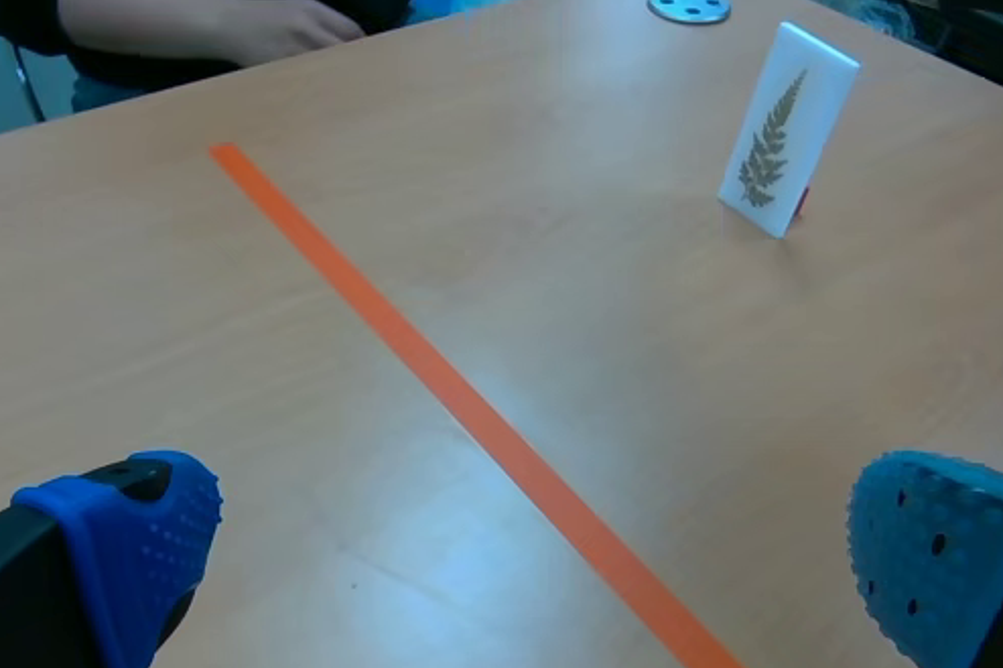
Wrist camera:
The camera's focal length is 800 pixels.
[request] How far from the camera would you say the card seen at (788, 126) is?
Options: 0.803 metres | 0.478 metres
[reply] 0.478 metres
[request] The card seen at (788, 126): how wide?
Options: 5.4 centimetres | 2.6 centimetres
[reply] 5.4 centimetres
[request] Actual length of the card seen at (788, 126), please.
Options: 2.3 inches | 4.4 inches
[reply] 4.4 inches
